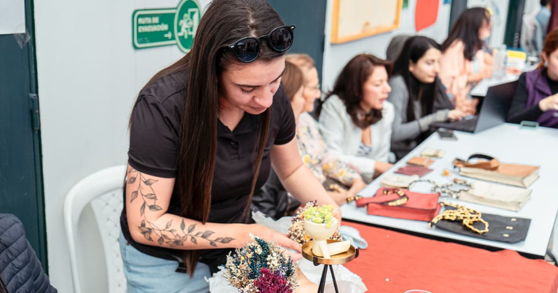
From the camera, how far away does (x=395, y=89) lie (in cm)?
418

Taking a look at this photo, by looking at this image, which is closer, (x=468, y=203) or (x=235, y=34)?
(x=235, y=34)

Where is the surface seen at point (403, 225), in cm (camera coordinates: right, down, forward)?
(48, 31, 223)

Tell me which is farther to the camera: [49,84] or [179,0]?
[179,0]

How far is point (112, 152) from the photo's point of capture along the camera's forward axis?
2592 millimetres

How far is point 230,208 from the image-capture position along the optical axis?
1.73 metres

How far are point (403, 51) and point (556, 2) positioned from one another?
5.18m

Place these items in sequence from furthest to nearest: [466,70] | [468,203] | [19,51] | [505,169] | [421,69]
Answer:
[466,70], [421,69], [505,169], [468,203], [19,51]

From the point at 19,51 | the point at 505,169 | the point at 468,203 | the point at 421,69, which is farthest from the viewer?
the point at 421,69

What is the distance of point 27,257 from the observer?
1554 millimetres

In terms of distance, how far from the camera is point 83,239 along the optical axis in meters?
2.27

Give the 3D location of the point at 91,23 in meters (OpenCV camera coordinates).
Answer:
(-0.76, -0.50, 2.34)

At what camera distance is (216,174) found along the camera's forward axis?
1.61m

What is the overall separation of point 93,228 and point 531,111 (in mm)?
3014

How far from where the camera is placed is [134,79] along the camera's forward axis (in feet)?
8.63

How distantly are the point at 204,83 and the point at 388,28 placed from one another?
450 cm

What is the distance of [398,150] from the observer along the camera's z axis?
13.7 ft

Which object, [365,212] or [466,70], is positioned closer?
[365,212]

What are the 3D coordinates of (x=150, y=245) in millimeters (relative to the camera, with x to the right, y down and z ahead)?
(-368, 282, 1644)

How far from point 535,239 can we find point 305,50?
97.0 inches

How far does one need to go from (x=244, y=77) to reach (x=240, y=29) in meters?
0.12

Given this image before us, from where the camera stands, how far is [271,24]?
4.71ft

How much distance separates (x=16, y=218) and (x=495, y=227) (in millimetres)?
1652
